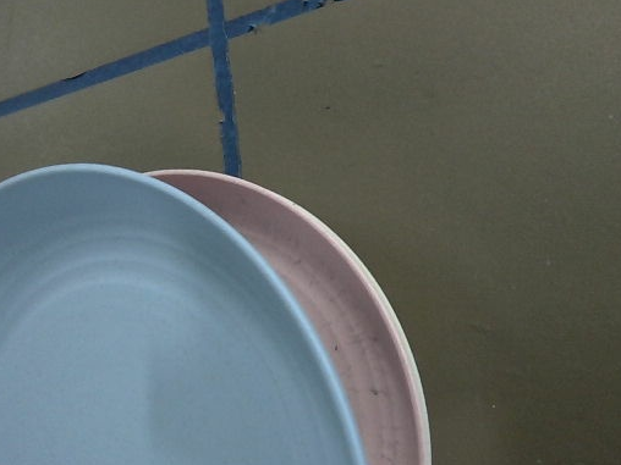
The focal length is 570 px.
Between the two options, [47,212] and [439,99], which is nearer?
[47,212]

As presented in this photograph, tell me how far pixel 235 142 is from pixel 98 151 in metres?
0.088

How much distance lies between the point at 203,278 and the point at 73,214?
0.052 metres

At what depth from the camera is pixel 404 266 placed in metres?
0.249

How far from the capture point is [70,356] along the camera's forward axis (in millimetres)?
208

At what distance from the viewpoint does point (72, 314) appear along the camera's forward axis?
0.208 m

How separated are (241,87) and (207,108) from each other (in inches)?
0.86

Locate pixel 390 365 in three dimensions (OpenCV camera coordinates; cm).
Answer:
(3.1, 5.1, 21.7)

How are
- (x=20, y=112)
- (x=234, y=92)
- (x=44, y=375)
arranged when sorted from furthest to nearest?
(x=20, y=112), (x=234, y=92), (x=44, y=375)

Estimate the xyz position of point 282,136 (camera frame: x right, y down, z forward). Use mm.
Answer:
(-13, -47, 279)

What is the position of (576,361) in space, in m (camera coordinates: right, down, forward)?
(0.105, 0.051, 0.220)

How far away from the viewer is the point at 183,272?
188mm

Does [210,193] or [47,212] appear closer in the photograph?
[47,212]

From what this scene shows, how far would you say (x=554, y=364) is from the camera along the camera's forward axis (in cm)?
22.2

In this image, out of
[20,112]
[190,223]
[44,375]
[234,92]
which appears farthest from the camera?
[20,112]

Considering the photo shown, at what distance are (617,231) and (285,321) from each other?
0.459 ft

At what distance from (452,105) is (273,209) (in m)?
0.092

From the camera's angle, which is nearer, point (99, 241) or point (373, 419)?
point (99, 241)

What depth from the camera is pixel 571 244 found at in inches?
8.86

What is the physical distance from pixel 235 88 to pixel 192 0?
60 millimetres

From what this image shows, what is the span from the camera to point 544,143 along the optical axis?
0.233 m

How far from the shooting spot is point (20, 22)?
1.177 feet

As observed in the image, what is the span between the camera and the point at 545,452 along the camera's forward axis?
220mm
